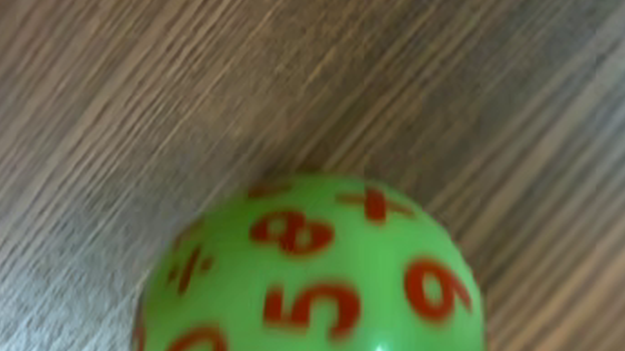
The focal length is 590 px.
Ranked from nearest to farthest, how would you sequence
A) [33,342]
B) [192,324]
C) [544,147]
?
[192,324] → [544,147] → [33,342]

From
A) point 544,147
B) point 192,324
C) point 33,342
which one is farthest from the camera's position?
point 33,342

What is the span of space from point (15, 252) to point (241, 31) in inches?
3.10

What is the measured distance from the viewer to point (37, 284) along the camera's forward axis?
15.1 centimetres

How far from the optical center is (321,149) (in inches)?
5.45

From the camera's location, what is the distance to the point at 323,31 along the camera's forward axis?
134mm

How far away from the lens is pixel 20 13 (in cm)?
14.0

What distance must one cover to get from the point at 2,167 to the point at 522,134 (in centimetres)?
12.4

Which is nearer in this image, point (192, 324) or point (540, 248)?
point (192, 324)

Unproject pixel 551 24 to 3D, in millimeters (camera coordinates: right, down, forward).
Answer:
(54, -34, 128)

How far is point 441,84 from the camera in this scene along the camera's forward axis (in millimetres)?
133

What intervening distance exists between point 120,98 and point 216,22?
29 mm

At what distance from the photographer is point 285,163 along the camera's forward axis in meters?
0.140

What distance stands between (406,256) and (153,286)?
1.67 inches

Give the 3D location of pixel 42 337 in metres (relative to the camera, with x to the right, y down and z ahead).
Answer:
(-0.068, 0.041, 0.154)

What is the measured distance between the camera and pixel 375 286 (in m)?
0.085

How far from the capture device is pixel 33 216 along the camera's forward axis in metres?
0.148

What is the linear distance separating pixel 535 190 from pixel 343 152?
0.151 ft

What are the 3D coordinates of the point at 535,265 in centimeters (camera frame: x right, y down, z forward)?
(5.4, 2.2, 13.8)

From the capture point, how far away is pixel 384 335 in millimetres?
83

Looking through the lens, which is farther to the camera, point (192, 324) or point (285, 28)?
point (285, 28)

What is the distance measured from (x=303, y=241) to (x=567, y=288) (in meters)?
0.083

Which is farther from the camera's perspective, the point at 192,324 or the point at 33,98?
the point at 33,98
